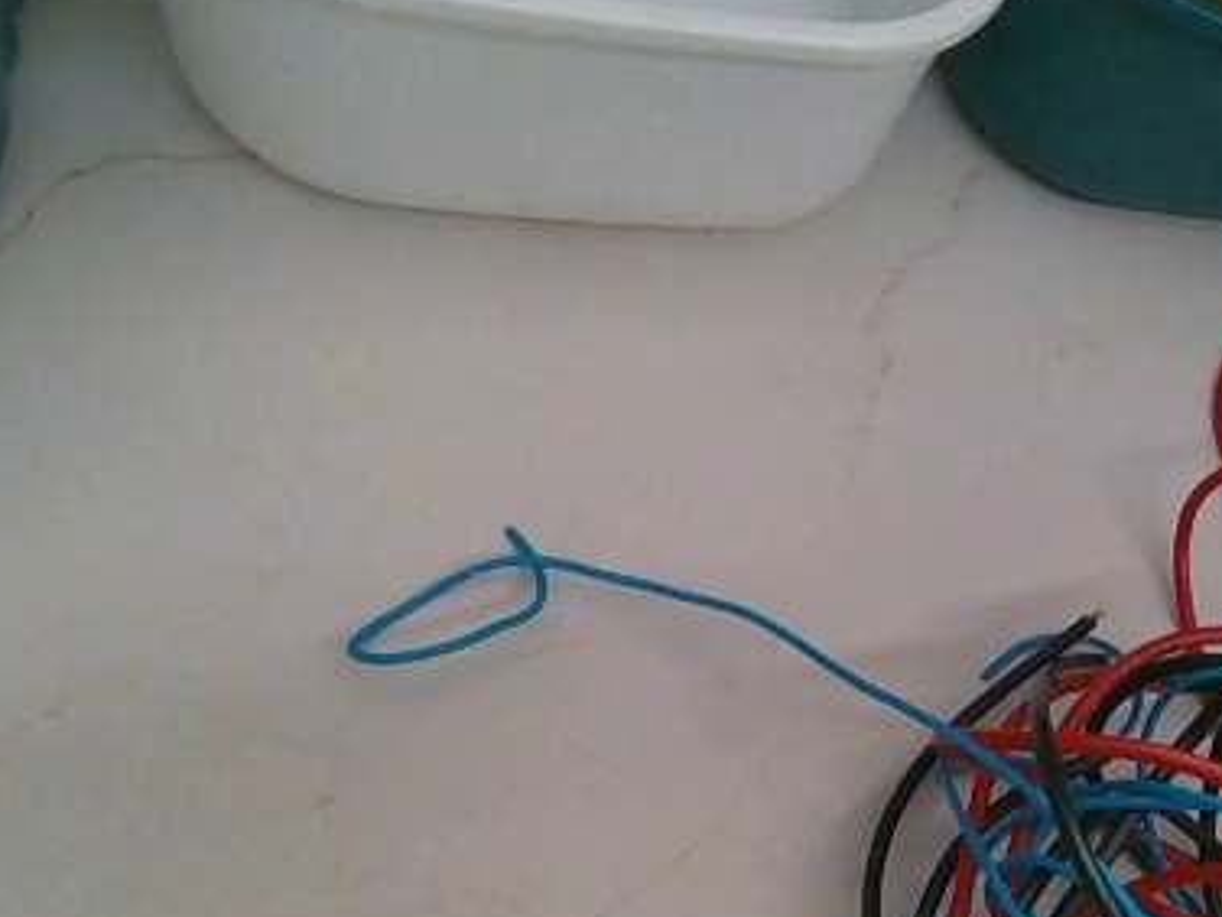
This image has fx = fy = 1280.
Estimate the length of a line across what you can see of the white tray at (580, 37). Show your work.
Physical size ~ 13.5 cm
Edge pixels: (173, 50), (944, 50)
Size in pixels = 944 - 173 = 771 px
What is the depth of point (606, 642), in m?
0.226
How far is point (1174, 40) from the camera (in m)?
0.252
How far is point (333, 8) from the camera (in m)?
0.191
